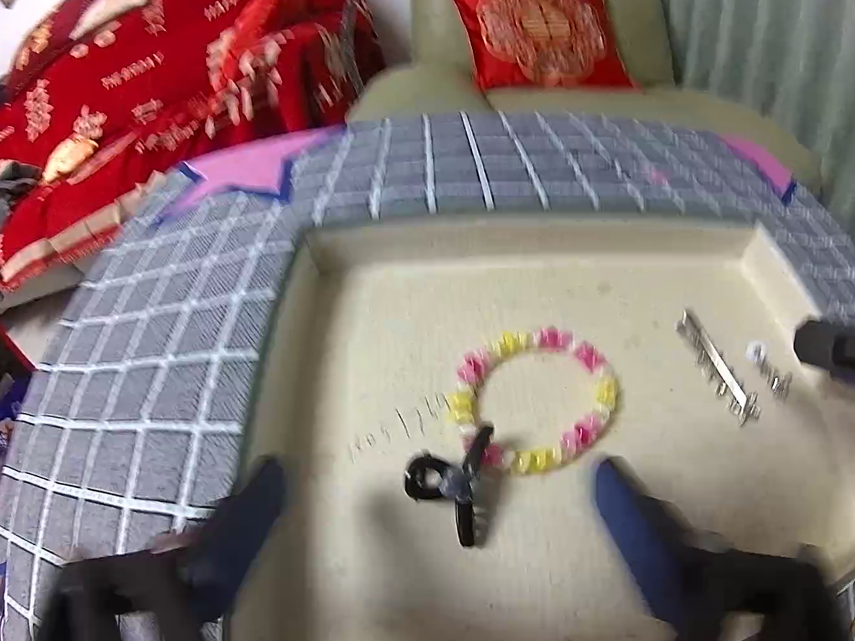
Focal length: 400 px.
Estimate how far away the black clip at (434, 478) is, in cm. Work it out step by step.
Physical size ≈ 2.3 cm
Opposite edges: (405, 473), (474, 485)
Size in pixels = √((474 − 405)² + (485 − 473)²) = 70 px
Depth = focal length × physical size / size in pixels = 400 × 2.3 / 70 = 13.1 cm
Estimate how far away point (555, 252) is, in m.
0.213
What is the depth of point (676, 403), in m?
0.155
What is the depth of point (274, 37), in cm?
55.1
